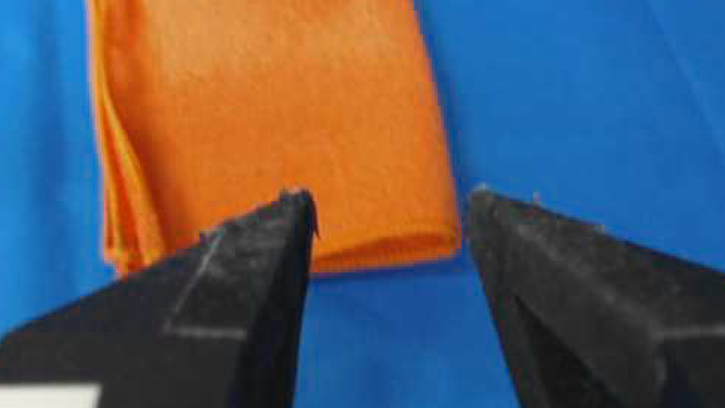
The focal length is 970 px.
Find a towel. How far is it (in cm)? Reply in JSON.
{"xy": [247, 82], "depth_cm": 41.6}
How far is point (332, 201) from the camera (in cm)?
38.1
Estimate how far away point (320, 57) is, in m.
0.421
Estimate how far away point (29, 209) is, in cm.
38.9
